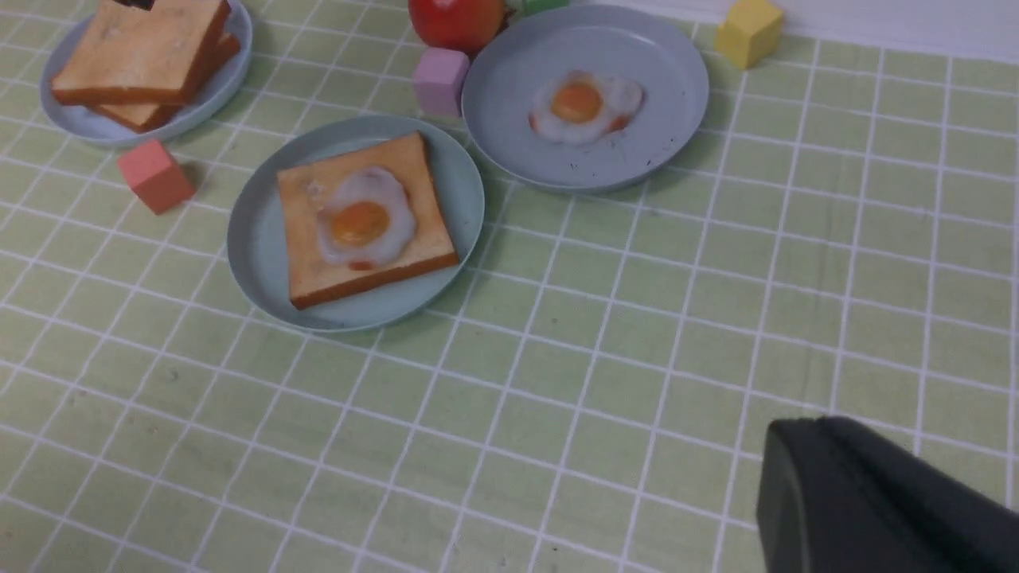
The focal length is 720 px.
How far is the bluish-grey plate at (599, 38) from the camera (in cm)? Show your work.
Real span ~ 18.7 cm
Opposite edges: (462, 99), (707, 99)
Span in pixels = 707 - 462 = 245 px
Distance from the camera = focal length * real span / span in pixels = 720 * 18.7 / 245 = 55.0 cm
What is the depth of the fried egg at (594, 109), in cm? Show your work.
Real span ~ 8.1 cm
Opposite edges: (531, 104), (635, 113)
Span in pixels = sqrt((635 - 531)**2 + (113 - 104)**2) = 104 px
Distance from the camera = focal length * real span / span in pixels = 720 * 8.1 / 104 = 56.1 cm
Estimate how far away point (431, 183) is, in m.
0.52
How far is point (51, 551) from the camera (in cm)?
44.2
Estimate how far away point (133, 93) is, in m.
0.59
